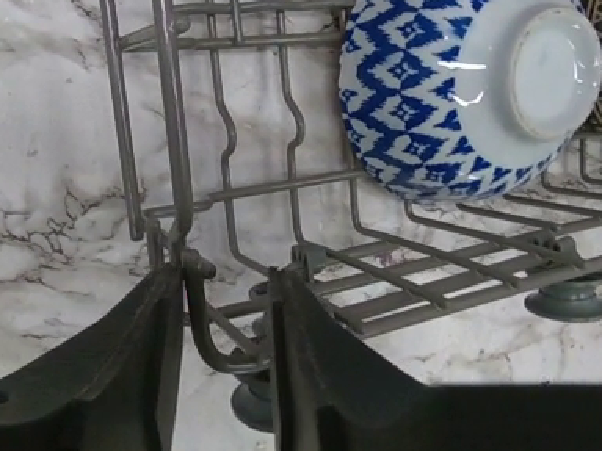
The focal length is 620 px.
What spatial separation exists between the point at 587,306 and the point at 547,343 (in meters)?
0.153

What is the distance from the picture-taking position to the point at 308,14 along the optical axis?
253 mm

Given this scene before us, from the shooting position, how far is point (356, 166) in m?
0.279

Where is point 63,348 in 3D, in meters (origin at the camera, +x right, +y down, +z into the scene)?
(-0.037, 0.019, 0.093)

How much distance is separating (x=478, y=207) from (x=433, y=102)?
10.2 centimetres

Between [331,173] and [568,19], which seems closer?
[568,19]

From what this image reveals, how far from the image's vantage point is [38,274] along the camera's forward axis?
225 mm

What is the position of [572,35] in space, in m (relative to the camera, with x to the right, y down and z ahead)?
(0.101, -0.071, 0.235)

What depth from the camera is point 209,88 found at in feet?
0.790

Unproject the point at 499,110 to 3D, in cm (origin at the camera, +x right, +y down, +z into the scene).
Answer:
(7.2, -4.2, 22.8)

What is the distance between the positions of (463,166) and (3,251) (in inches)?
6.90

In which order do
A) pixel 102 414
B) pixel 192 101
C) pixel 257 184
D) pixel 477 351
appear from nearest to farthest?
1. pixel 102 414
2. pixel 192 101
3. pixel 257 184
4. pixel 477 351

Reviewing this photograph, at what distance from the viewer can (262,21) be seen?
0.245 meters

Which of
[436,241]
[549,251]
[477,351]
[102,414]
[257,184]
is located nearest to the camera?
[102,414]

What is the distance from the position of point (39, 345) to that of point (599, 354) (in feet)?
1.081

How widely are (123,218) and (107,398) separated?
170 millimetres

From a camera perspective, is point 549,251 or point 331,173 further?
point 331,173

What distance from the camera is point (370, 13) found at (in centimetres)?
23.7

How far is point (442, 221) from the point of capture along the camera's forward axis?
0.307 metres

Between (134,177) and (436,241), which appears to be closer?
(134,177)

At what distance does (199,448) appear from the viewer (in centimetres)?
27.5

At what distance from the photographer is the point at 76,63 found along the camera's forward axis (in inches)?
8.46

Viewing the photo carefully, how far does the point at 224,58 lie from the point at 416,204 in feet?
0.390
